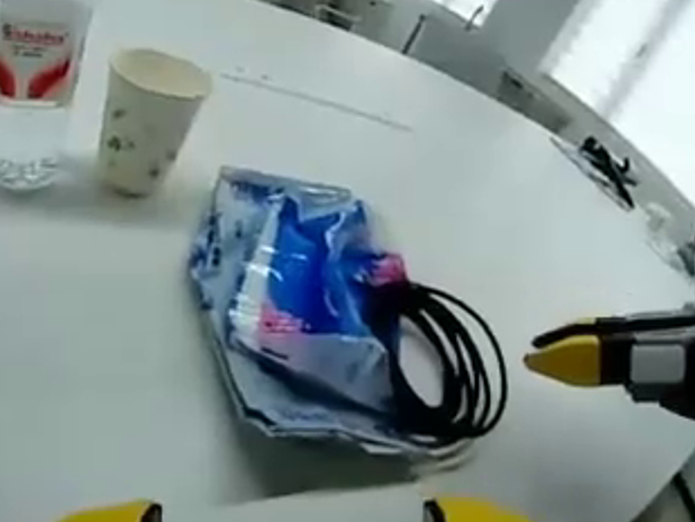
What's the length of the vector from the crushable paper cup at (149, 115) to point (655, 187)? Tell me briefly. Looks like 269.7 cm.
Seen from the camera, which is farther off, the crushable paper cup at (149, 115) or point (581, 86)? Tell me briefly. Looks like point (581, 86).
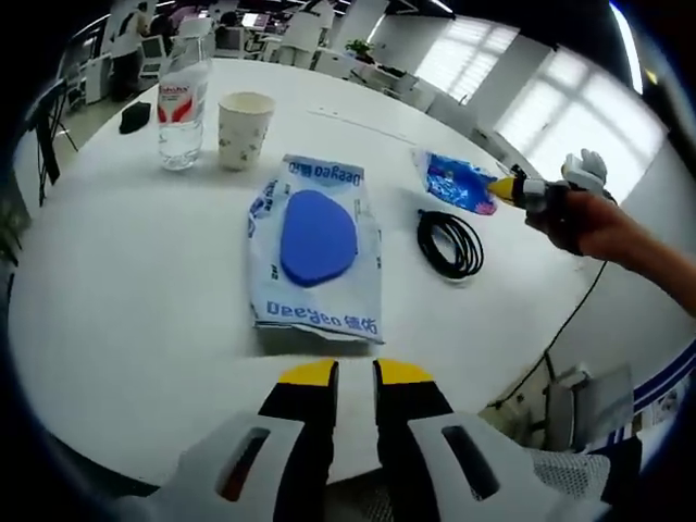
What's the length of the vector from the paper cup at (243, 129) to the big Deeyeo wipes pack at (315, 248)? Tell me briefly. Looks like 14.5 cm.
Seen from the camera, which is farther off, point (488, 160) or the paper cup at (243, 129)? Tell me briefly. Looks like point (488, 160).
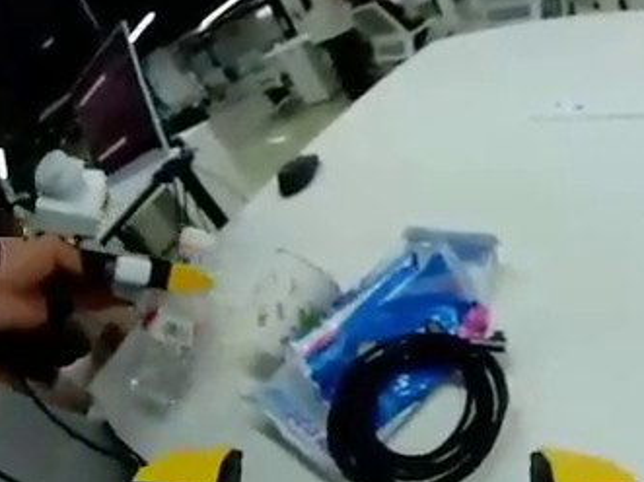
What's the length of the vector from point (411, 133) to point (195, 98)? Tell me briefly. Looks like 475.9 cm.
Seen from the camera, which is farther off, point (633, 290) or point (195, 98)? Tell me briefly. Looks like point (195, 98).
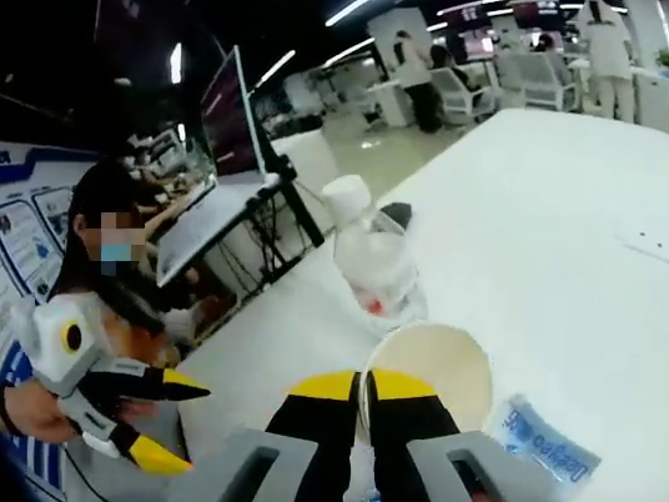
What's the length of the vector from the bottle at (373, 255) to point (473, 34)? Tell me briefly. Looks like 362.4 cm.
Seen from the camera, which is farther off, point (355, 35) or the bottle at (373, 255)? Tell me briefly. Looks like point (355, 35).
